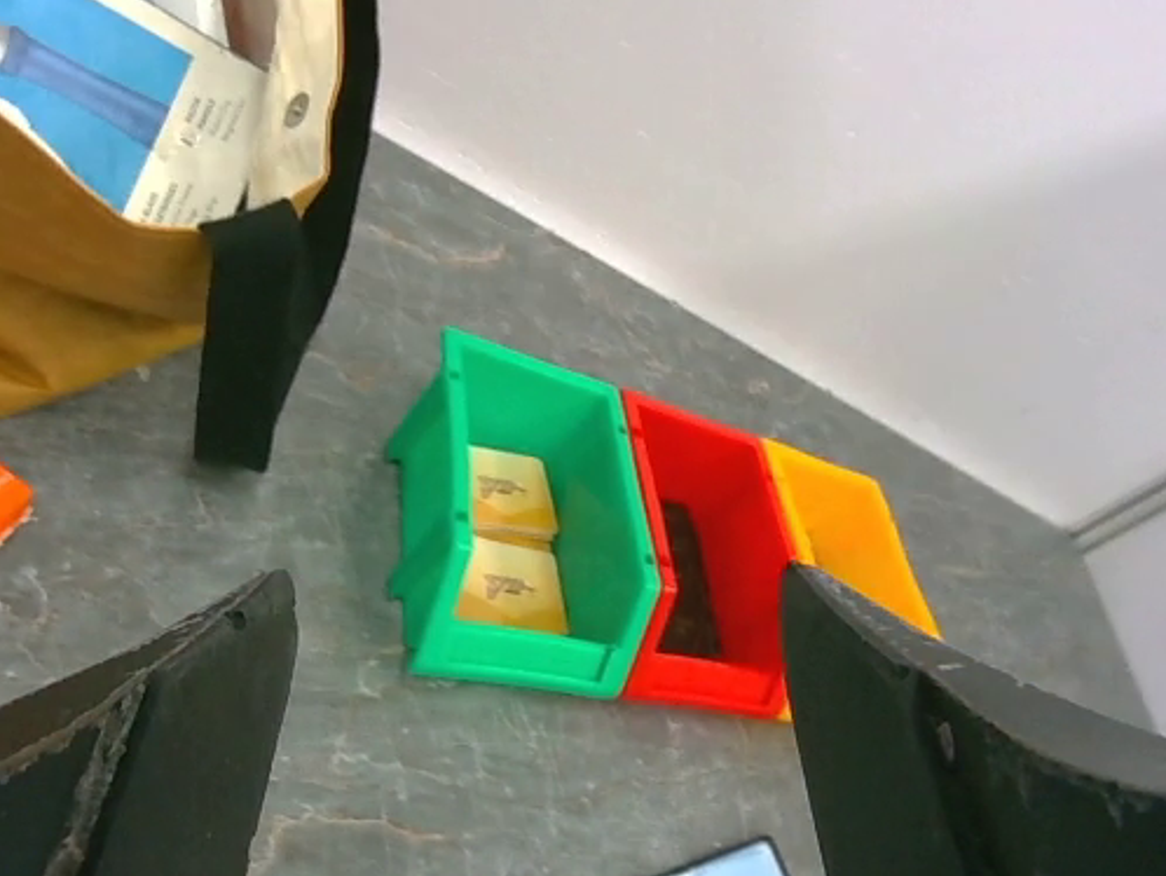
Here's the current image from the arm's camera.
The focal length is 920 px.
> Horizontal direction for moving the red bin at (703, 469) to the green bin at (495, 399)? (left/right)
Left.
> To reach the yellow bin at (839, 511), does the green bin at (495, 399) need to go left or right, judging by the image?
Right.
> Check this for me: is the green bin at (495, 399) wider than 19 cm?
No.
